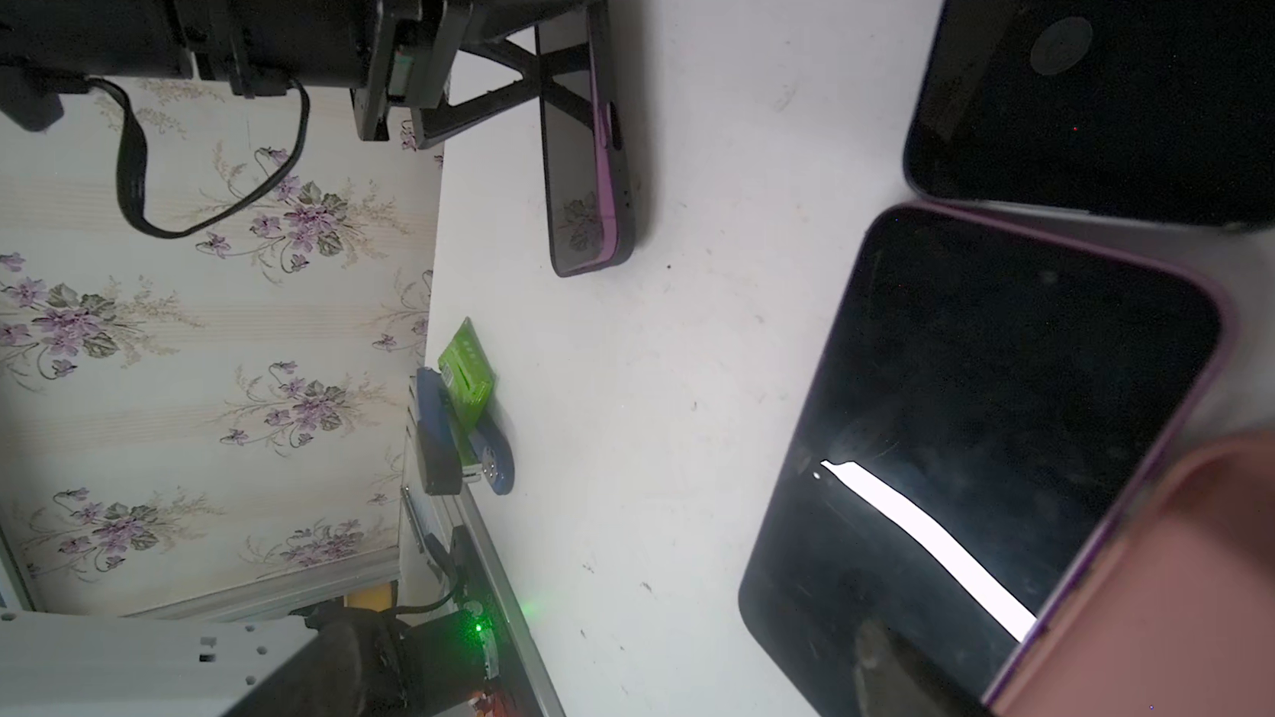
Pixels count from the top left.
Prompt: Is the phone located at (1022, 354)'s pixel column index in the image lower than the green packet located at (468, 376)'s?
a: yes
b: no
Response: b: no

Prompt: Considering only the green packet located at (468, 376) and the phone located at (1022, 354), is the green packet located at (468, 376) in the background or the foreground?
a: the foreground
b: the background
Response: b: the background

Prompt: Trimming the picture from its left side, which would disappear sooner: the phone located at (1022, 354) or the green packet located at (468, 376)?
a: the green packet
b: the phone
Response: a: the green packet

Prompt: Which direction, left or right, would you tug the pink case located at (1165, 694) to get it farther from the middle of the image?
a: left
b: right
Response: b: right

